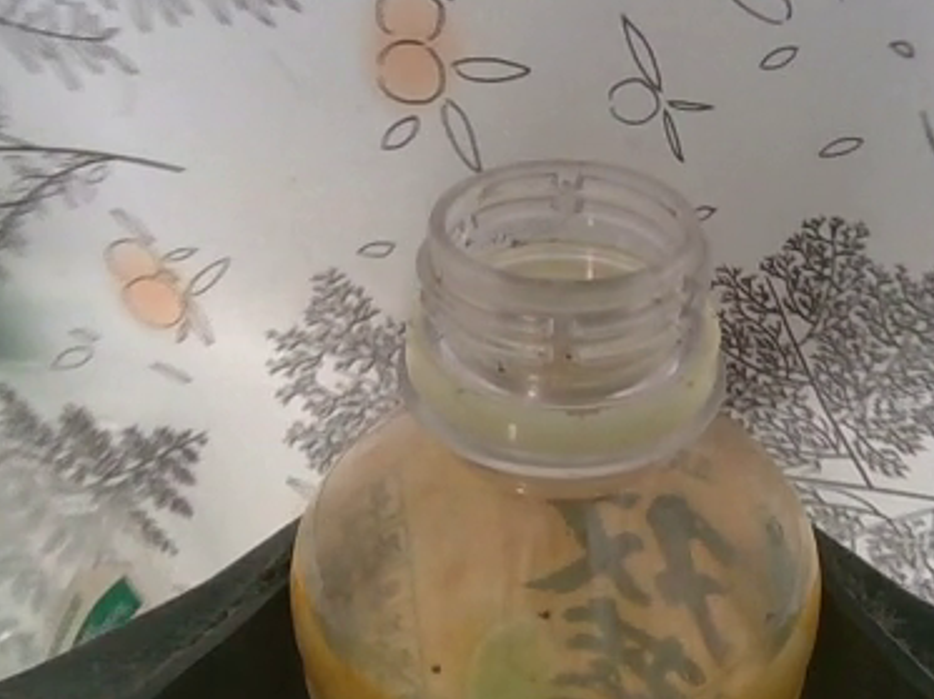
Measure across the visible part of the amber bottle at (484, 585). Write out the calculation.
Actual span ≈ 6.0 cm
Edge pixels: (291, 585), (817, 585)
Apparent span = 817 − 291 = 526 px
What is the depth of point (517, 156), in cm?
14.3
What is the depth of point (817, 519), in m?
0.175
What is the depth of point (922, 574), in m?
0.180
